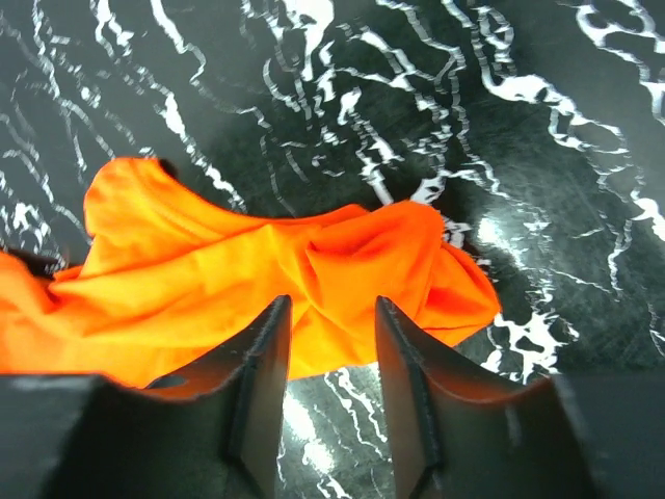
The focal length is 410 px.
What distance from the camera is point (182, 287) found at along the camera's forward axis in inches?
12.00

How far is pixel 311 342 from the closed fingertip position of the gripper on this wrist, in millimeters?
140

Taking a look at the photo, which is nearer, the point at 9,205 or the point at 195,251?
the point at 195,251

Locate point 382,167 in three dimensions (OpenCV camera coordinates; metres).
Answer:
(0.030, -0.056, 0.267)

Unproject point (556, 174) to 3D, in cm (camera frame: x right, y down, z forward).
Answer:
(13.0, -4.7, 23.9)

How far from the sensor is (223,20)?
27.8 cm

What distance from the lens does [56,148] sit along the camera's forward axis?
13.49 inches

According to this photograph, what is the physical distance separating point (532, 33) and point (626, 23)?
1.79 inches

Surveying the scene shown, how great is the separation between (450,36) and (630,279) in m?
0.18

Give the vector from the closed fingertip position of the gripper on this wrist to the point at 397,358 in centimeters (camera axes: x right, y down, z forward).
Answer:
(1.6, 0.5, -5.4)

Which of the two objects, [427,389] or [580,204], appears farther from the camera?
[580,204]

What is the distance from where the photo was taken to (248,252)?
29.4 centimetres

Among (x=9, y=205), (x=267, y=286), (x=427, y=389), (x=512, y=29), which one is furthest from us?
(x=9, y=205)

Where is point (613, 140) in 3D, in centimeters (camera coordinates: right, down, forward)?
(15.6, -6.4, 22.7)

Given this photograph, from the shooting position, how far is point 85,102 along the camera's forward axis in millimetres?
325

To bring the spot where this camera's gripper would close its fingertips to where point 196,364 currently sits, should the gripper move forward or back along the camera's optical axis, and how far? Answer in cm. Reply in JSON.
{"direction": "back", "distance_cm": 6.2}

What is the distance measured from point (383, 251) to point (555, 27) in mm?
157

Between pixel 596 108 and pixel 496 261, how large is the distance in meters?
0.10

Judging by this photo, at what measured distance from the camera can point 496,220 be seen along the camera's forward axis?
0.833ft

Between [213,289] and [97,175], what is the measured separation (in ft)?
0.43

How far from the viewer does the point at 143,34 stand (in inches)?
11.73

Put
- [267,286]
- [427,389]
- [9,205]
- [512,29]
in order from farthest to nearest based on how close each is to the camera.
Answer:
[9,205], [267,286], [512,29], [427,389]

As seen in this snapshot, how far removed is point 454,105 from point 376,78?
5.2 cm

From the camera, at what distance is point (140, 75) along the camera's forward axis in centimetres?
30.5

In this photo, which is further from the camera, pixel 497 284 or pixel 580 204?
pixel 497 284

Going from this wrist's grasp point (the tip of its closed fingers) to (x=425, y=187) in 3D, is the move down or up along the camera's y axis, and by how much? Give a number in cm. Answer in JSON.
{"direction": "up", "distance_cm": 6.2}

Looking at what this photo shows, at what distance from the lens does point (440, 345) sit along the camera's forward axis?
99mm
